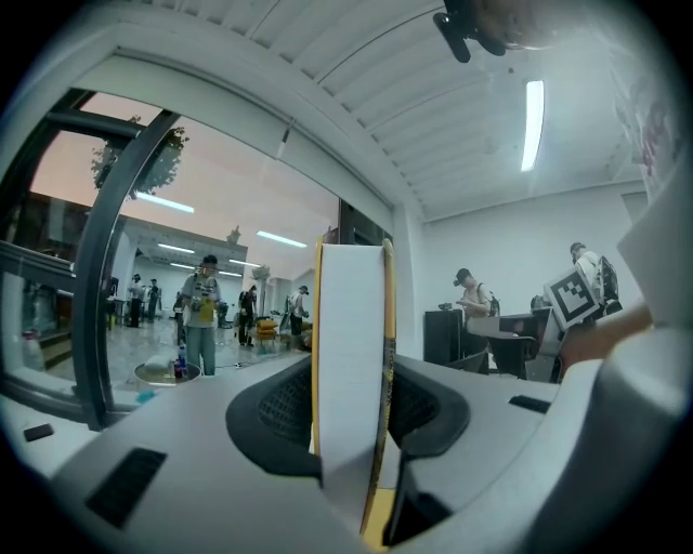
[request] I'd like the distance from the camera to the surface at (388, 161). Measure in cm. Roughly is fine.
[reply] ~188 centimeters
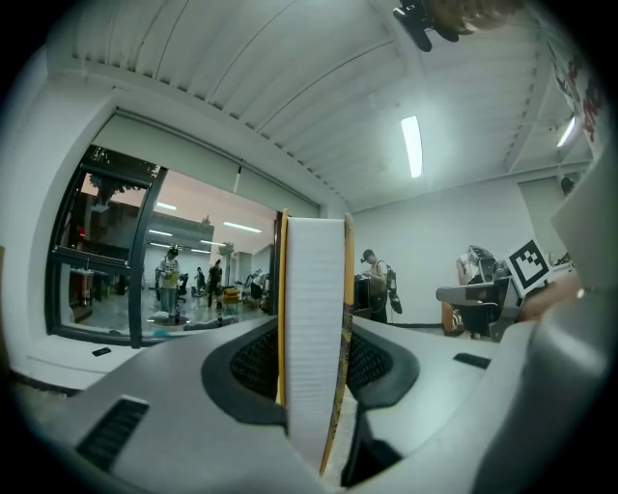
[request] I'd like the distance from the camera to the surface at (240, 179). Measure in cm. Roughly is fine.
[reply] ~175 centimeters
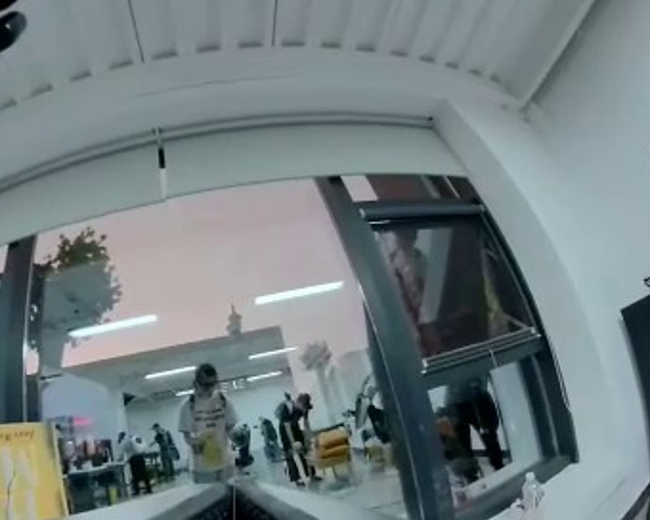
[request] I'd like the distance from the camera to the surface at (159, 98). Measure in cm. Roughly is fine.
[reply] ~135 centimeters
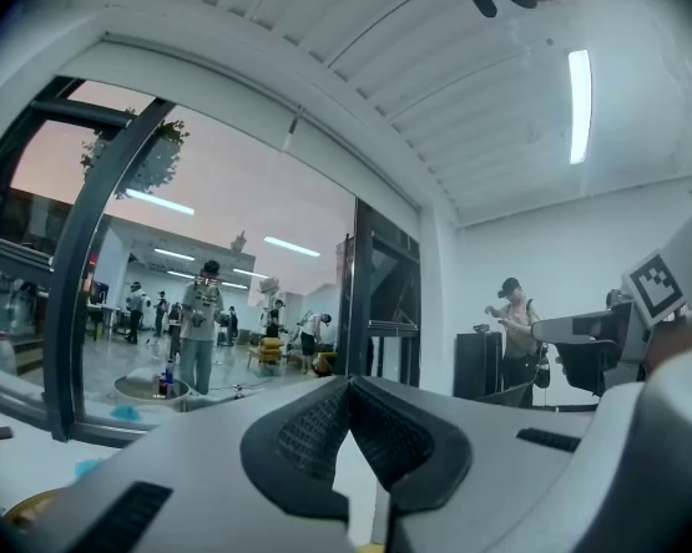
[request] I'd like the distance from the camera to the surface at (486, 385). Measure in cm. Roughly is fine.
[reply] ~170 centimeters
